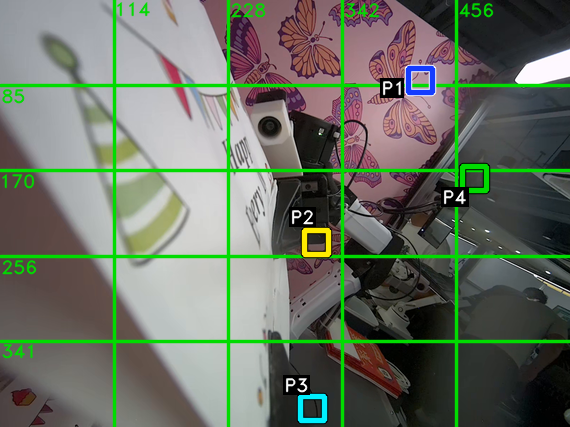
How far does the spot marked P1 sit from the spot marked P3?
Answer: approximately 0.857 metres
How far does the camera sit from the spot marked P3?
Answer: approximately 0.577 metres
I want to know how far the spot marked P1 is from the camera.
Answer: approximately 0.711 metres
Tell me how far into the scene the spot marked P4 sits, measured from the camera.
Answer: approximately 0.621 metres
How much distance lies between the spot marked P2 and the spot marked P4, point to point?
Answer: approximately 0.563 metres
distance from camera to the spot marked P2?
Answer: approximately 0.266 metres
